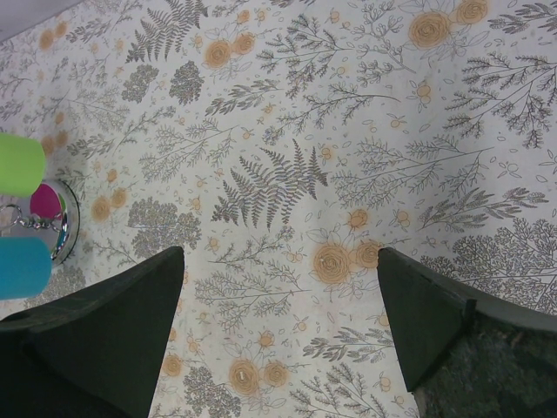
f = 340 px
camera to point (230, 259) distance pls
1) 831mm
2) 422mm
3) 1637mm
2
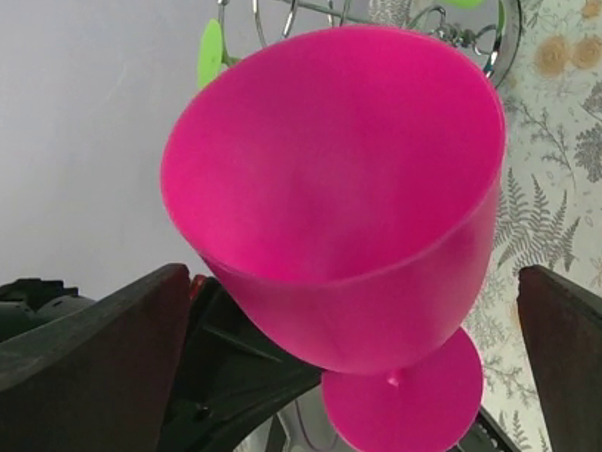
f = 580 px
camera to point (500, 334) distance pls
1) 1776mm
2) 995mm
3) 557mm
3
